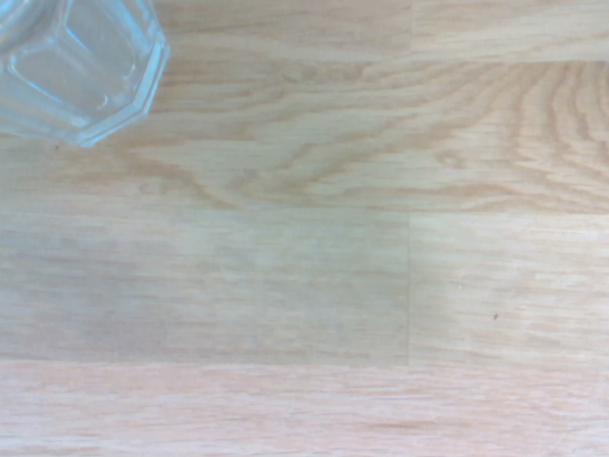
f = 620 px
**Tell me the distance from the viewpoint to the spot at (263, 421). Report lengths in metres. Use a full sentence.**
From the lens, the spot at (263, 421) is about 0.202 m away.

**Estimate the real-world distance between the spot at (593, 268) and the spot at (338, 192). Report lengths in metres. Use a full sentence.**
A string stretched from the spot at (593, 268) to the spot at (338, 192) would measure 0.087 m.

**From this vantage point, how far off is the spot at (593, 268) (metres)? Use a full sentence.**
The depth of the spot at (593, 268) is 0.205 m.

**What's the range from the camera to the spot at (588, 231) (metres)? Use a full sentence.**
The distance between the lens and the spot at (588, 231) is 0.206 m.

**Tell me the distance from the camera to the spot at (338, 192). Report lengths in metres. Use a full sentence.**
Relative to the camera, the spot at (338, 192) sits at a depth of 0.207 m.

